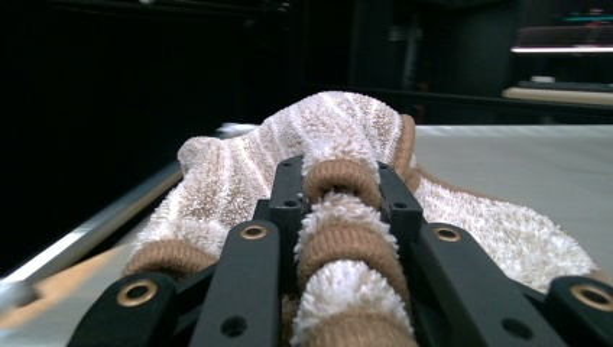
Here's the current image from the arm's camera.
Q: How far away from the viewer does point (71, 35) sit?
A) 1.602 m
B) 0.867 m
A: B
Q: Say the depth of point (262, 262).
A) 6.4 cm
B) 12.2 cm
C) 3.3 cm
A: A
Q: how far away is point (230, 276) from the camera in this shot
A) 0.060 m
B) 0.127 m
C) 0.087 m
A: A
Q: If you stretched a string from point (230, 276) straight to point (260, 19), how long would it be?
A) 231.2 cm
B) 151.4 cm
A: B
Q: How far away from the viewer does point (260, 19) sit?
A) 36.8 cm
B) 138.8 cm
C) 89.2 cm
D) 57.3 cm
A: B
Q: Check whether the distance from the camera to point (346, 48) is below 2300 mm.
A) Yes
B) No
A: A
